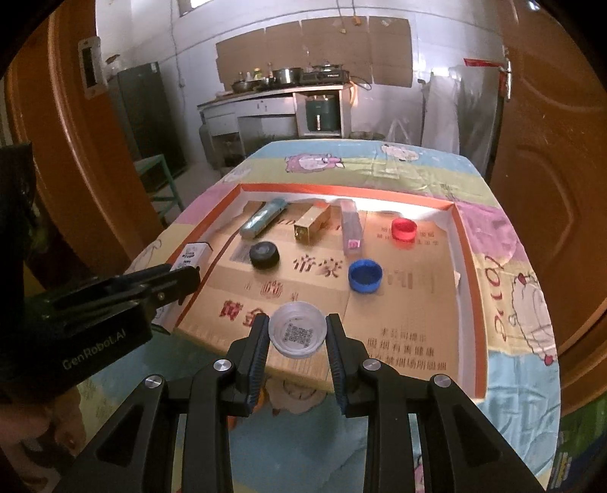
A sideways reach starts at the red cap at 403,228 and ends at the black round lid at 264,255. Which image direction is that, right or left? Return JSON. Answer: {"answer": "left"}
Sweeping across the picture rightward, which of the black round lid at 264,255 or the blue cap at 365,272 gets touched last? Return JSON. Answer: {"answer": "the blue cap"}
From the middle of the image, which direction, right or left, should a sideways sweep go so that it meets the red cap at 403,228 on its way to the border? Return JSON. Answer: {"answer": "right"}
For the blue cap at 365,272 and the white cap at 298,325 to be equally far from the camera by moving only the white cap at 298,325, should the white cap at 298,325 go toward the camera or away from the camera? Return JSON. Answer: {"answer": "away from the camera"}
